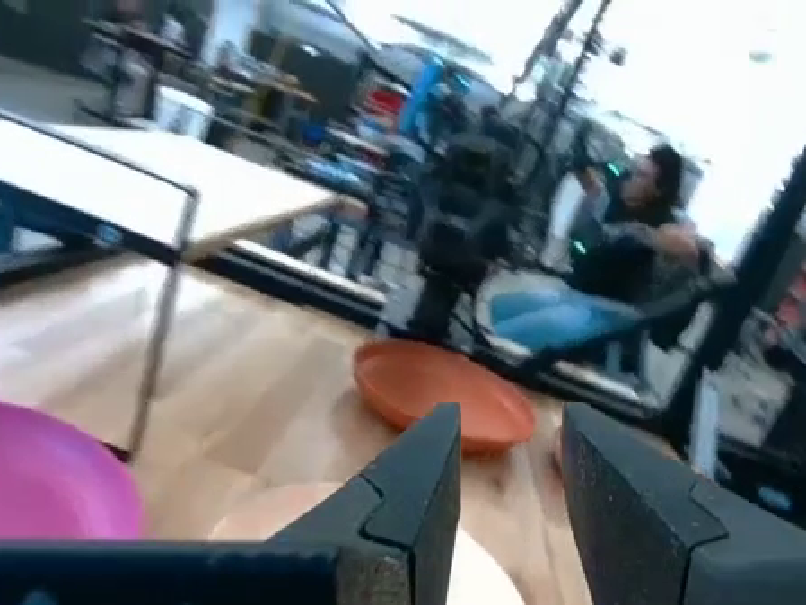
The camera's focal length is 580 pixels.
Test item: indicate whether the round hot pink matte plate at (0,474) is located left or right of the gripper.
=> left
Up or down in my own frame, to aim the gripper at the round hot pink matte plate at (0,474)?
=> down
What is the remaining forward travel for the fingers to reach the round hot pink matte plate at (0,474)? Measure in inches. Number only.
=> 7
